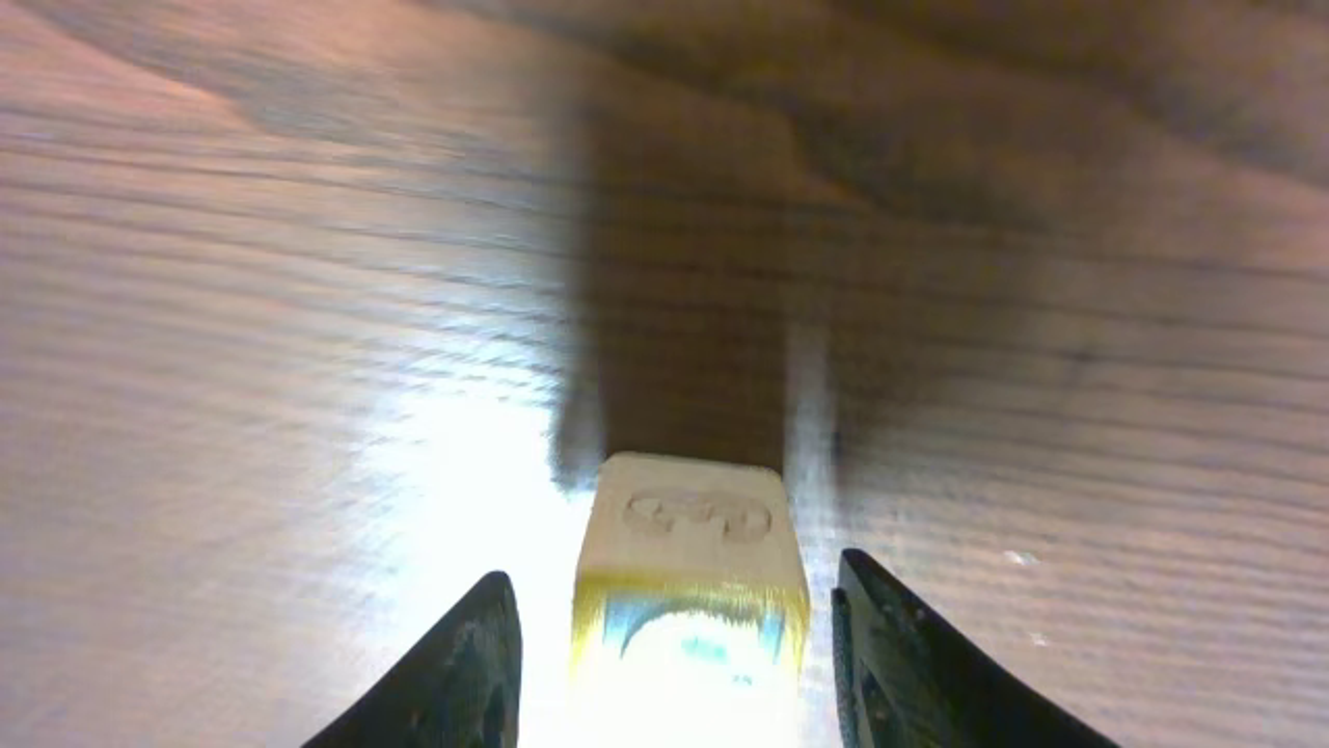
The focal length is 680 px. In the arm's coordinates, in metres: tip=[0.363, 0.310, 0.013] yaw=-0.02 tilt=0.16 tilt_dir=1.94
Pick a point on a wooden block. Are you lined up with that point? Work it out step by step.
Wooden block: at (690, 601)
Where the gripper would land: (656, 618)
Offset right in the picture ≈ 0.005 m
Offset up in the picture ≈ 0.009 m
Picture right, in the arm's axes = (cos(yaw), sin(yaw)) = (cos(-0.02), sin(-0.02)) = (1.000, -0.020)
Picture up, in the arm's axes = (-sin(yaw), cos(yaw)) = (0.020, 1.000)
Move = offset right * picture right + offset up * picture up = 0.005 * (1.000, -0.020) + 0.009 * (0.020, 1.000) = (0.005, 0.009) m
New position = tip + move = (0.363, 0.310) + (0.005, 0.009) = (0.368, 0.319) m
Distance to move = sqrt(0.005^2 + 0.009^2) = 0.010 m
Lined up (within 0.02 m)? 0.010 < 0.02, so yes
